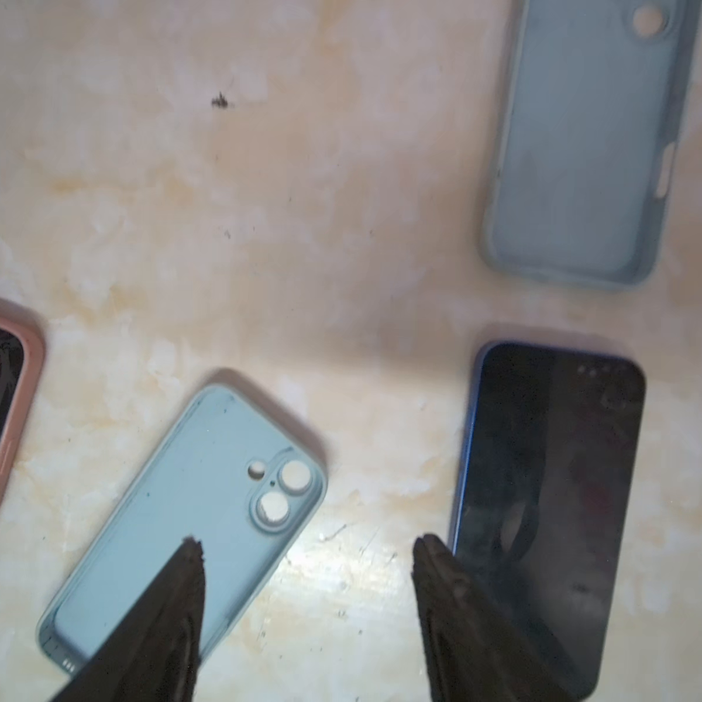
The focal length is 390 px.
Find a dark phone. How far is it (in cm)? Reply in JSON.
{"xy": [552, 430], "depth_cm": 17.3}
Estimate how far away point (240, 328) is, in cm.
18.9
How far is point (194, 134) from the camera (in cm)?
19.0
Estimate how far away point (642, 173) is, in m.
0.177
